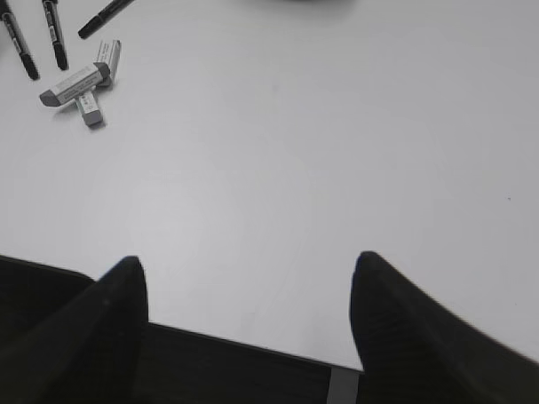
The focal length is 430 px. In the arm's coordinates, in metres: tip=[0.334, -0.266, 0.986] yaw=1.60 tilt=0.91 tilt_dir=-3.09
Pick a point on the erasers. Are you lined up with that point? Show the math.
Erasers: at (76, 83)
Spot straight below the gripper: (261, 400)
Gap right in the picture ~ -0.156 m
Gap up in the picture ~ 0.239 m
Picture right, in the arm's axes = (cos(yaw), sin(yaw)) = (cos(1.60), sin(1.60)) = (-0.029, 1.000)
Picture up, in the arm's axes = (-sin(yaw), cos(yaw)) = (-1.000, -0.029)
Move = gap right * picture right + gap up * picture up = -0.156 * (-0.029, 1.000) + 0.239 * (-1.000, -0.029) = (-0.234, -0.163) m
Target = tip + move = (0.334, -0.266) + (-0.234, -0.163) = (0.100, -0.429) m
Length of the move = sqrt((-0.234)**2 + (-0.163)**2) = 0.285 m
Lined up (within 0.02 m)? 0.285 >= 0.02, so no
